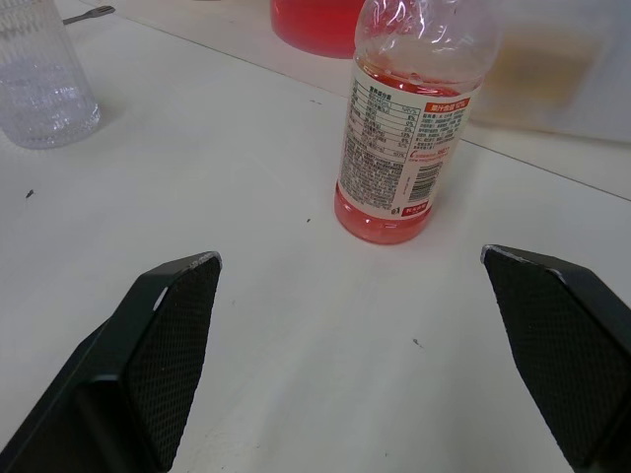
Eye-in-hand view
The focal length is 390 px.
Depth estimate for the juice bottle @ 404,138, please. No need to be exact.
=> 7 in
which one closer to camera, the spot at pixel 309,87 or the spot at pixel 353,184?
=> the spot at pixel 353,184
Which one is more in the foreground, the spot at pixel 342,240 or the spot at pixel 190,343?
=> the spot at pixel 190,343
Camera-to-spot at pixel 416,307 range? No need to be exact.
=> 9 in
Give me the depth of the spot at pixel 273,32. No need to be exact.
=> 17 in
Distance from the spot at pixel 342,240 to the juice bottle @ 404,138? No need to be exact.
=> 3 in
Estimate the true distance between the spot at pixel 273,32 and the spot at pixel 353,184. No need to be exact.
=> 11 in
